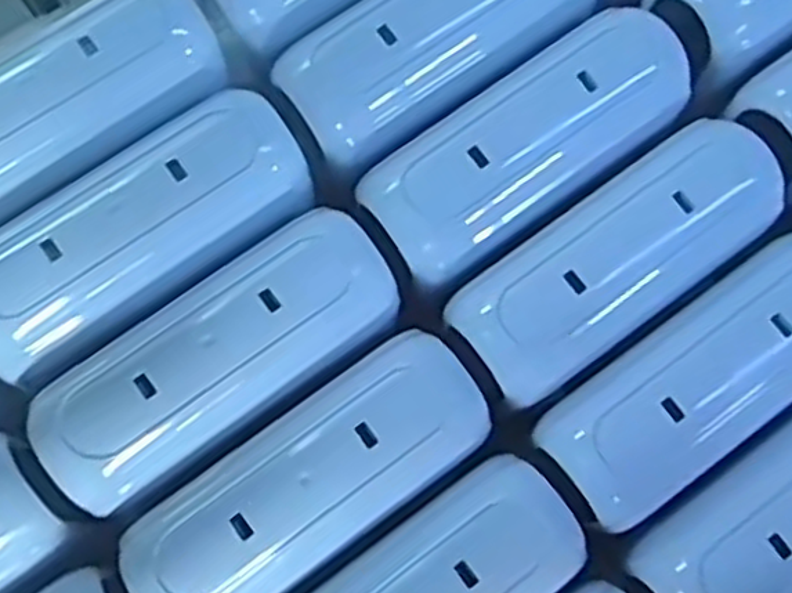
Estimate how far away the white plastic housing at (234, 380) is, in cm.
18.2
